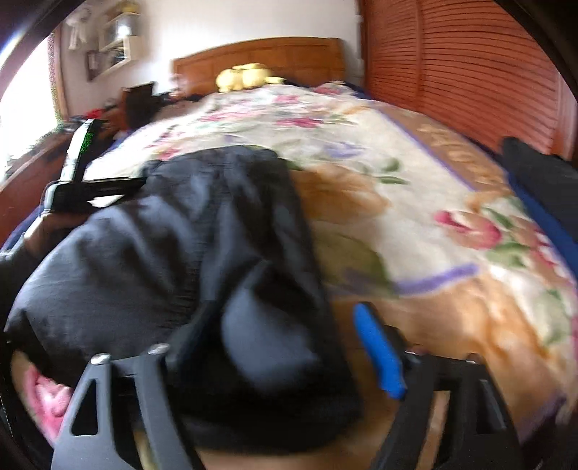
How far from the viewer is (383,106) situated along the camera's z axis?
0.518 meters

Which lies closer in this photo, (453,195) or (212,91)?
(453,195)

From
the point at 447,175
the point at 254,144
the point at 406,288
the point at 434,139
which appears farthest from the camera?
the point at 254,144

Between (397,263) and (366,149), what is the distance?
0.295 metres

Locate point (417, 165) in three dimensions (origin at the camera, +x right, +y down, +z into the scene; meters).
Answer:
(0.218, -0.130, 0.319)

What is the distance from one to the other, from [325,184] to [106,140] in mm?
1879

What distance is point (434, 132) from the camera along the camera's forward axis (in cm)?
36.8

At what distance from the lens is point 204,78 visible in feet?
4.450

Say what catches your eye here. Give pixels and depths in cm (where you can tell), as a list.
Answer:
- jacket (173,253)
- blanket (434,224): 21.9 cm

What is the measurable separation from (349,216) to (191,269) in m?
0.176

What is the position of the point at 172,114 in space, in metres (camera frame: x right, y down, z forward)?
(-0.755, -0.845, 1.171)

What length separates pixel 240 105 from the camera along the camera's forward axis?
1052mm

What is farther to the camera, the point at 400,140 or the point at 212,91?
the point at 212,91

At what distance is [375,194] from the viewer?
0.914ft

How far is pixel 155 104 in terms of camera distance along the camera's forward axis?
1249 millimetres

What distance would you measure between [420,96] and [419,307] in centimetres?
92.0

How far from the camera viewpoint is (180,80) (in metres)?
1.348

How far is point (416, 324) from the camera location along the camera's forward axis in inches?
5.60
